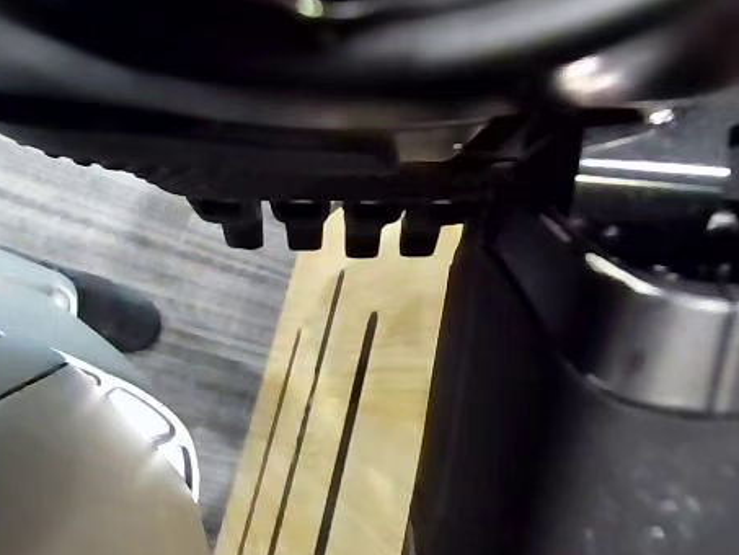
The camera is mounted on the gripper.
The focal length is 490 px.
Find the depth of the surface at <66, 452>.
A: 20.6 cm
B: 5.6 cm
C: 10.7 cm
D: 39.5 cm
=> C
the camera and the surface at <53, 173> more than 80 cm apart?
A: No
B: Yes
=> A
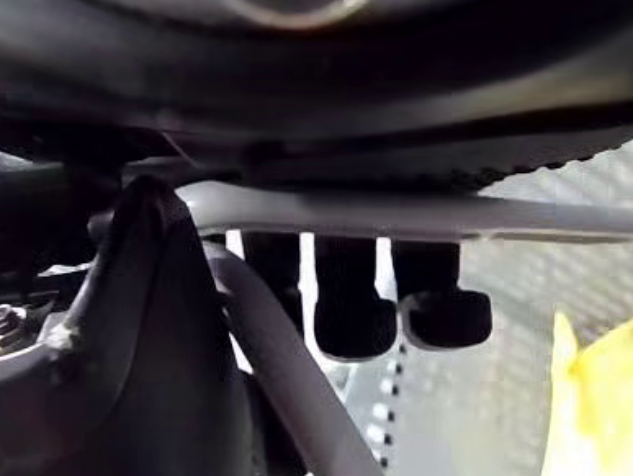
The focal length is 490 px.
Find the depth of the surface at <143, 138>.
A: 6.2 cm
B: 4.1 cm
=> A
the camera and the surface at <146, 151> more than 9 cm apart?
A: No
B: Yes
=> A
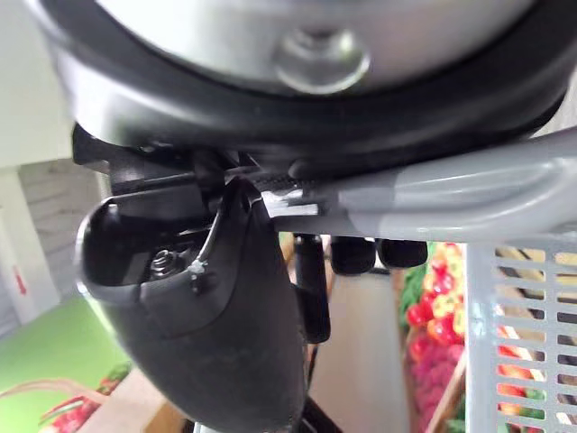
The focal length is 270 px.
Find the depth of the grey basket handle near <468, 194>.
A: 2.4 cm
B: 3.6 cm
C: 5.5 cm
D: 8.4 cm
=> C
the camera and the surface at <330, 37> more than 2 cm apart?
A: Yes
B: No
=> A
